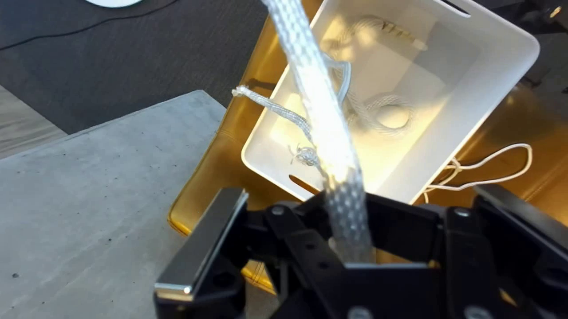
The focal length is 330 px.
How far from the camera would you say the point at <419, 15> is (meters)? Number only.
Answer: 0.561
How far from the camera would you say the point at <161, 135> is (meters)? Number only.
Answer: 1.011
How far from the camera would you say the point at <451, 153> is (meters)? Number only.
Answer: 0.498
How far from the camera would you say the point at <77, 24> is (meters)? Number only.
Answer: 1.564
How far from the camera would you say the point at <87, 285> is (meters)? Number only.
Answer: 0.521
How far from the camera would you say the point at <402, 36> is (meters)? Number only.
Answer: 0.602
